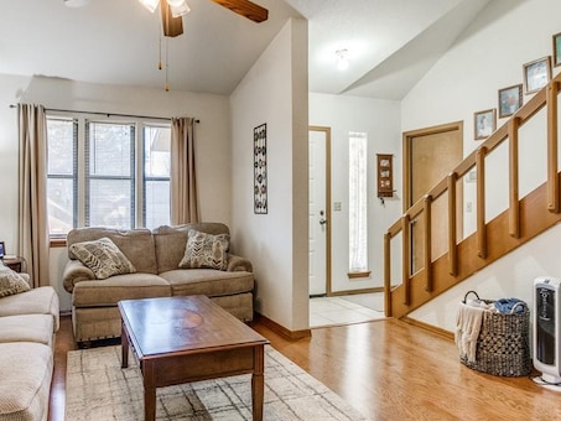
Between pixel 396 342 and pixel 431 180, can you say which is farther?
pixel 431 180

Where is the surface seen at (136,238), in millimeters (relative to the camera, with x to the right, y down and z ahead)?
(-1555, 298, 4424)

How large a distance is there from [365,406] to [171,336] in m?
1.23

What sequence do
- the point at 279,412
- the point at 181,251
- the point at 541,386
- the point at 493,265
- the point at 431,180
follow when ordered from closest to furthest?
the point at 279,412, the point at 541,386, the point at 493,265, the point at 181,251, the point at 431,180

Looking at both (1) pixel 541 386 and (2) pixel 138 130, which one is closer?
(1) pixel 541 386

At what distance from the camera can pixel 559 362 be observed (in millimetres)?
2856

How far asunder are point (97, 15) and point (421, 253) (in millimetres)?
4503

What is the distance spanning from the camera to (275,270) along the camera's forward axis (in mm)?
4101

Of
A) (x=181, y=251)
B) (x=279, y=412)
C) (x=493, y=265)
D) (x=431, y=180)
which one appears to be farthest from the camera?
(x=431, y=180)

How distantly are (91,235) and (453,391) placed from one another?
353 centimetres

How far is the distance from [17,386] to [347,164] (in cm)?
466

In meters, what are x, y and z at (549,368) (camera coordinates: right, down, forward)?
(1.74, 1.03, 2.90)

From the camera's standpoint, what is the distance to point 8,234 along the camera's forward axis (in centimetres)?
422

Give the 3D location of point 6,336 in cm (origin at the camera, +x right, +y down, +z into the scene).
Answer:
(-148, 68, 218)

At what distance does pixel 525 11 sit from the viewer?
14.2 feet

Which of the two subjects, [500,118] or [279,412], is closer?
[279,412]

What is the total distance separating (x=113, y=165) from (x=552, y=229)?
4271 mm

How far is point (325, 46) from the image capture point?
14.0 ft

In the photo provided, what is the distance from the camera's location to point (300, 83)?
3732 millimetres

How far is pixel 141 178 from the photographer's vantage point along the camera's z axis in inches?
192

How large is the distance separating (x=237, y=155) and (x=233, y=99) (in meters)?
0.71

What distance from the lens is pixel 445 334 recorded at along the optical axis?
3.94 metres

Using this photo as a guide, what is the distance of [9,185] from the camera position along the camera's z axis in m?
4.23
